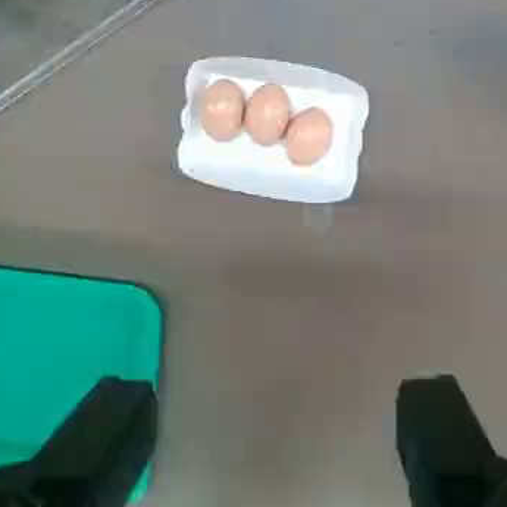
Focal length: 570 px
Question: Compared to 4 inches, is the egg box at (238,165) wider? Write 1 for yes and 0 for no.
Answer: 1

